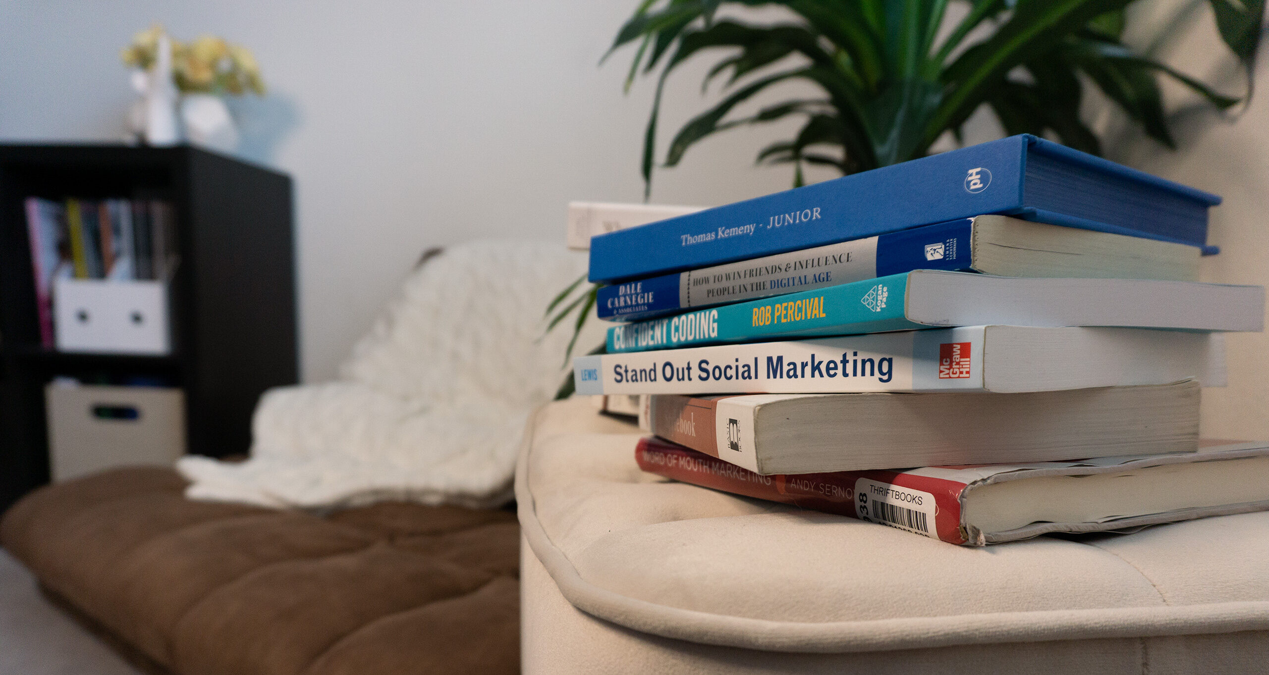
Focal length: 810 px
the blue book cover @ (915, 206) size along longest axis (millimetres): 273
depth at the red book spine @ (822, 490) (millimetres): 356
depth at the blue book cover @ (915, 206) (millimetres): 329
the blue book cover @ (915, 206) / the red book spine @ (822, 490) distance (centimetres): 12.7
